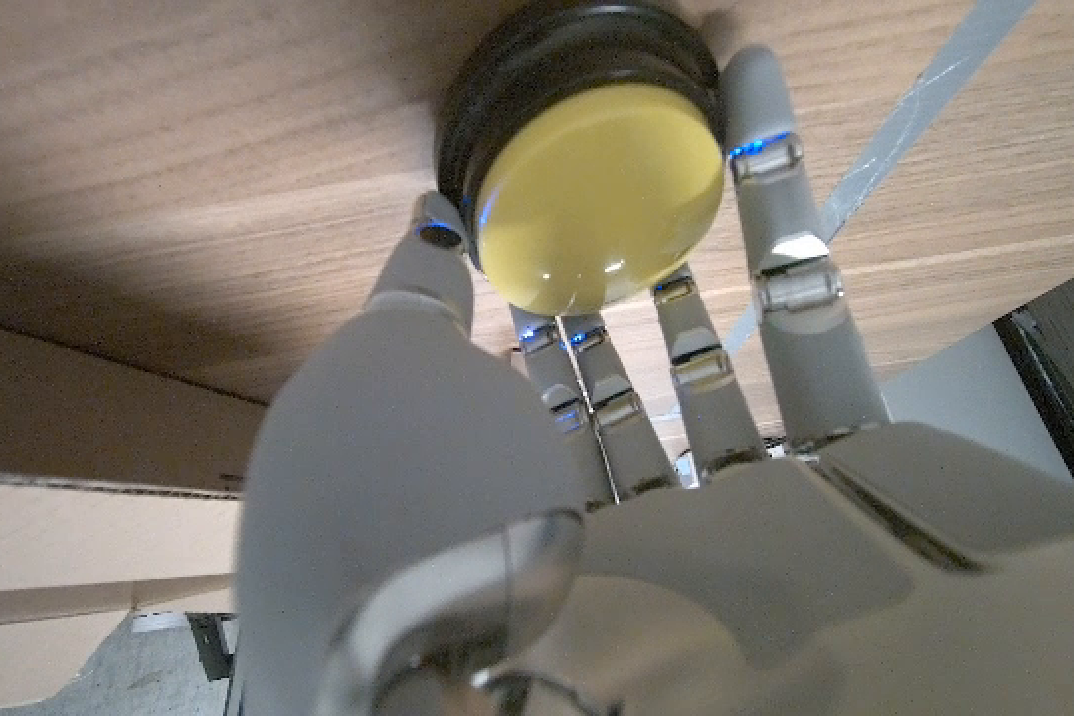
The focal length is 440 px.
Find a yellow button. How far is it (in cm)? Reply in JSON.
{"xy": [599, 197], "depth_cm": 11.2}
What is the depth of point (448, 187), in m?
0.120
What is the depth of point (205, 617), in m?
0.930
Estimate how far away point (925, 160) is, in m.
0.174
